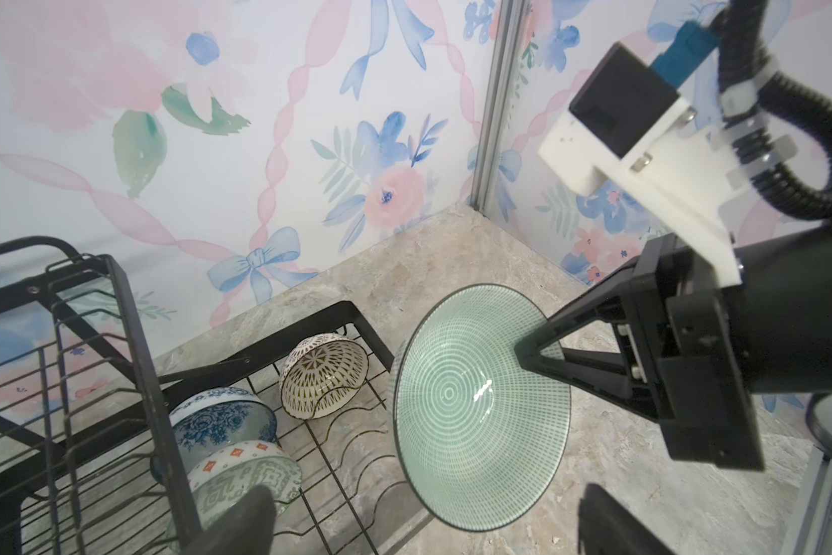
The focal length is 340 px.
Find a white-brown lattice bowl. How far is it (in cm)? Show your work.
Pixel: (326, 365)
Edges: (283, 376), (366, 376)
Span in pixels = 366 - 283 = 83 px
True span ~ 10.4 cm
Depth = focal length * true span / span in pixels = 340 * 10.4 / 83 = 42.6 cm
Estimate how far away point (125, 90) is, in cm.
33.6
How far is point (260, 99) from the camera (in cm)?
41.7
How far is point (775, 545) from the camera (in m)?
0.39
